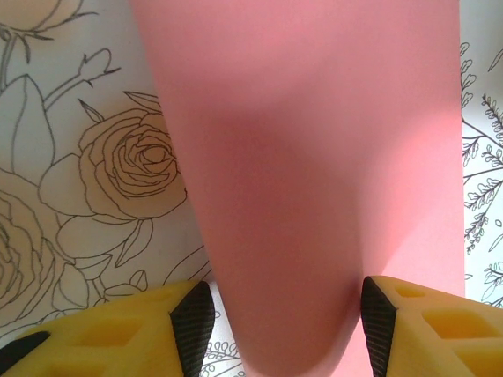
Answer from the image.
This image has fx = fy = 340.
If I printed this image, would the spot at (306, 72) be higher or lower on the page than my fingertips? higher
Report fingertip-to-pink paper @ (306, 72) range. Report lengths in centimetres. 5.8 centimetres
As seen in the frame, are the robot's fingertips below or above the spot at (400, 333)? above
